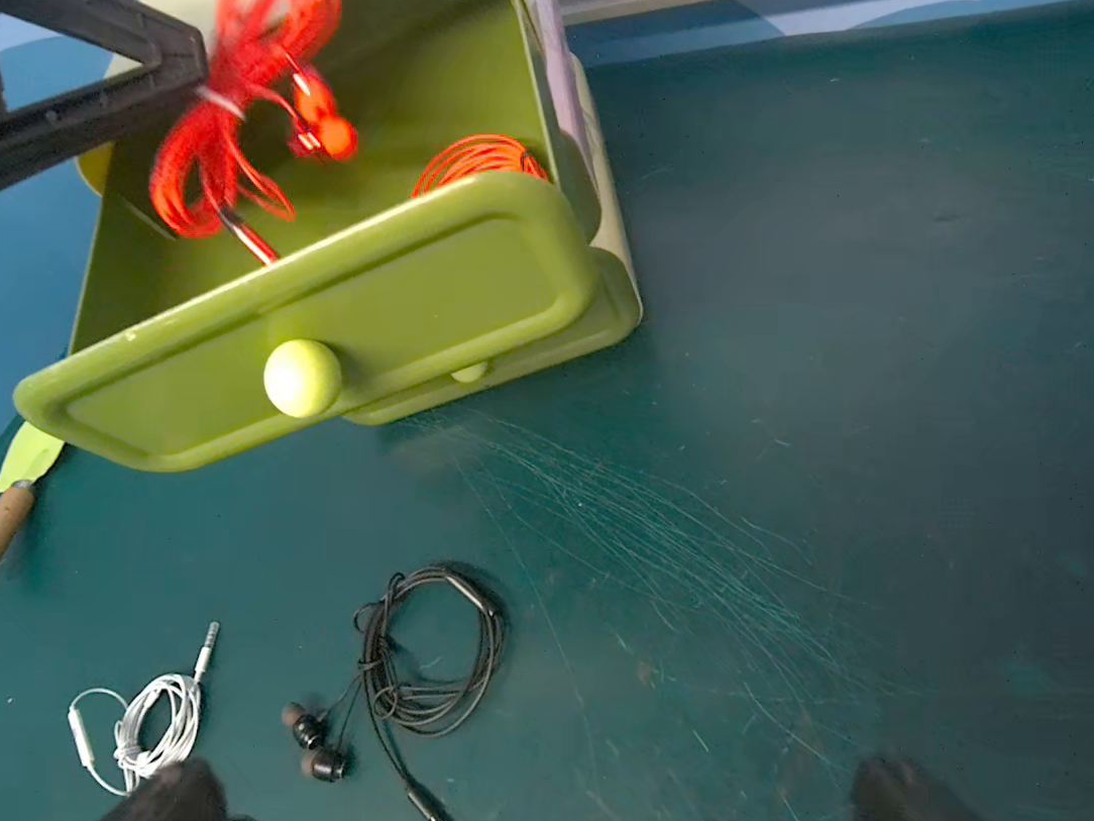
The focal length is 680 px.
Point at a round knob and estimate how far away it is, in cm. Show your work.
Pixel: (301, 370)
Endpoints: (263, 379), (342, 379)
Size in pixels = 342 - 263 = 79 px
Real size ~ 2.4 cm
Distance from the camera = focal length * real size / size in pixels = 680 * 2.4 / 79 = 20.7 cm
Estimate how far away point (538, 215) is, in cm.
19.2
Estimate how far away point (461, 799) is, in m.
0.31
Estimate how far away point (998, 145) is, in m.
0.37
